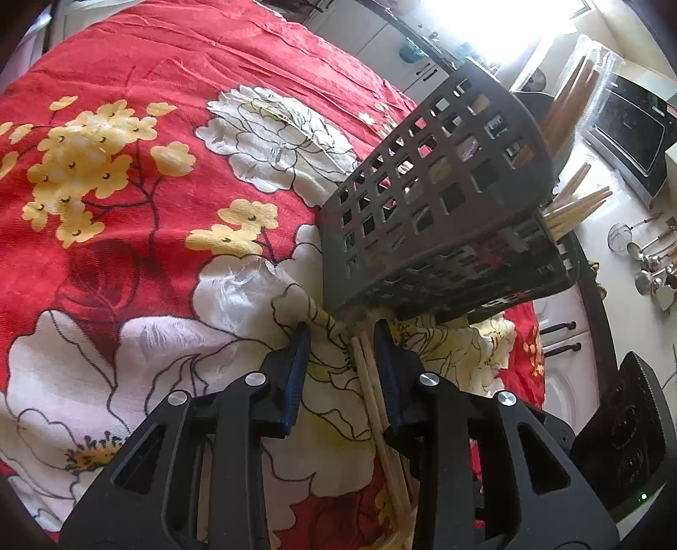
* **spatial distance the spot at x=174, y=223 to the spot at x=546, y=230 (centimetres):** 15.0
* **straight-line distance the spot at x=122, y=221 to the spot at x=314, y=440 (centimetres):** 12.5
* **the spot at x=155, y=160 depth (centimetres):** 9.3
